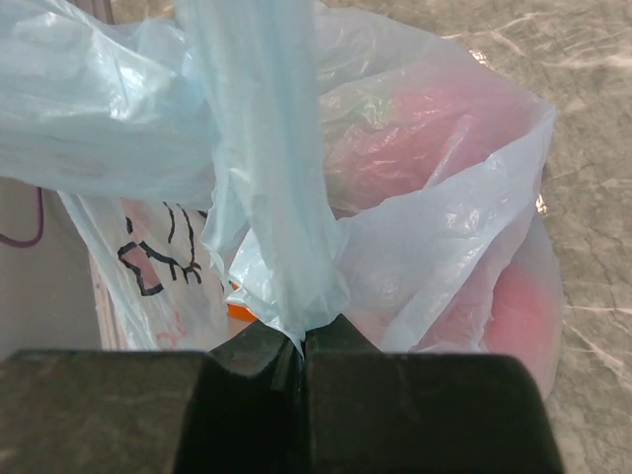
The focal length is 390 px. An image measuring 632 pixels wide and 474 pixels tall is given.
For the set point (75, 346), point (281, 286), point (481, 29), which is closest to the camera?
point (281, 286)

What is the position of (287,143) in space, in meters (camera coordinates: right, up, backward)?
(-0.008, 0.021, -0.089)

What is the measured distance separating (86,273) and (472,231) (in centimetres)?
43.9

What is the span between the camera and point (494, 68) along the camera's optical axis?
10.51 inches

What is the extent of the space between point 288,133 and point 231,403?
0.063m

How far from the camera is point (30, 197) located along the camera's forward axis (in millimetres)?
500

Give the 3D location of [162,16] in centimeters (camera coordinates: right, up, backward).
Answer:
(-17.7, 24.0, -42.1)

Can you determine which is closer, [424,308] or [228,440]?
[228,440]

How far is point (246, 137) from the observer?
8.6 cm

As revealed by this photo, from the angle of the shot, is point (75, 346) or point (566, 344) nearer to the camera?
point (566, 344)

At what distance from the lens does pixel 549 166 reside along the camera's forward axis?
0.249m

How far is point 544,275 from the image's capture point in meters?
0.241

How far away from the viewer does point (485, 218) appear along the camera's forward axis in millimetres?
170

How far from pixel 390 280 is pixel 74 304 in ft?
1.408

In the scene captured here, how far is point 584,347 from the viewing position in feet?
0.768

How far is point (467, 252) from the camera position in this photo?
16.8cm

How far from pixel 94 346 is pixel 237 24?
0.456 metres
